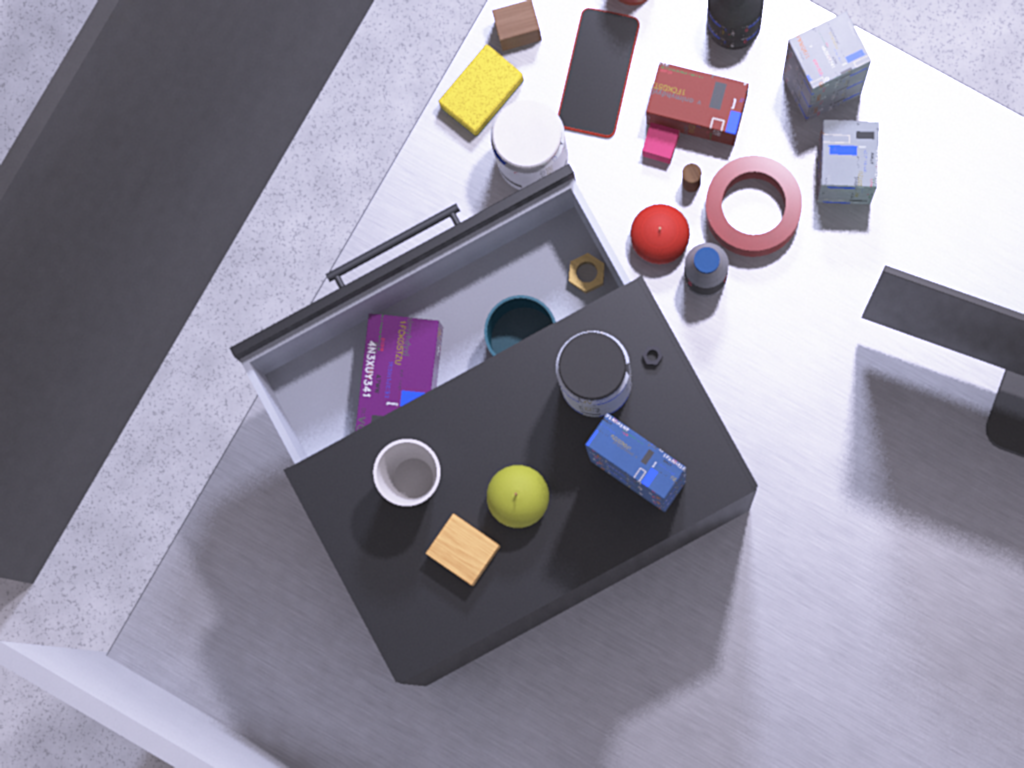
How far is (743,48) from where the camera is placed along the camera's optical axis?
3.489 metres

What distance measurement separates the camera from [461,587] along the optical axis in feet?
10.200

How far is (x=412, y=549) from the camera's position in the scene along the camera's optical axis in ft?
10.225

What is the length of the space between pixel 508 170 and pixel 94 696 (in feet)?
2.724

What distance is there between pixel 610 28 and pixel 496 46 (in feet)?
0.461

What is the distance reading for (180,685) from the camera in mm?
3441

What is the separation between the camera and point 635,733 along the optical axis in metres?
3.404

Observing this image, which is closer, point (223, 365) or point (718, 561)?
point (718, 561)

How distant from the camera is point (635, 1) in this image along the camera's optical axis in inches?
137.12

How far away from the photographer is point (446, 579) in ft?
10.206

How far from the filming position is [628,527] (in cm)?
310.6

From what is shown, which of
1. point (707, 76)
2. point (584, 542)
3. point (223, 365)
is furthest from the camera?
point (223, 365)

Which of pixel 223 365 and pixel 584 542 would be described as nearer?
pixel 584 542

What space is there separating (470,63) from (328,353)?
0.420 metres

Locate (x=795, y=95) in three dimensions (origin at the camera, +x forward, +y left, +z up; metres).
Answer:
(3.454, -0.340, 0.346)

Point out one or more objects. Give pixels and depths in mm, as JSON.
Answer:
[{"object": "block", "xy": [463, 549], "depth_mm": 3087}, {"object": "jar", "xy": [528, 142], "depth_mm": 3340}]

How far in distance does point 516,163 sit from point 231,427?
0.967 m

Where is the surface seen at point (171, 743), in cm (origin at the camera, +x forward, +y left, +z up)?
(292.7, 34.6, -36.5)
